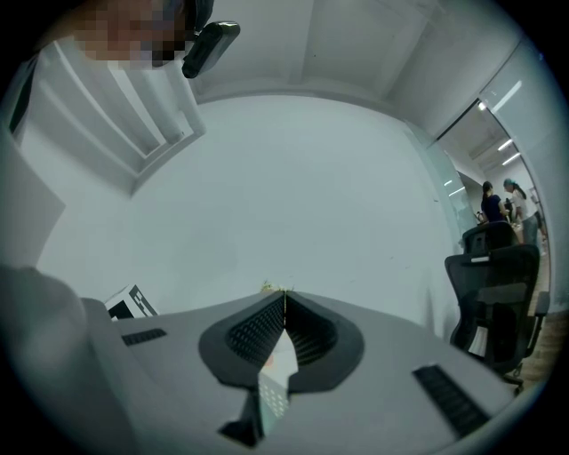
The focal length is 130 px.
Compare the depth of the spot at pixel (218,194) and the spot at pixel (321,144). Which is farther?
the spot at pixel (321,144)

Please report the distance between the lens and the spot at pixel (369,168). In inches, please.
26.4 inches

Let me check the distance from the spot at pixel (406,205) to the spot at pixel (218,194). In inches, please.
40.1 inches

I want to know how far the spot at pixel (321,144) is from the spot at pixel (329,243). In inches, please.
22.2 inches

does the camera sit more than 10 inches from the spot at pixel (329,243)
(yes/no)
yes

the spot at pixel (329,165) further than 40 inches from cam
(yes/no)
no

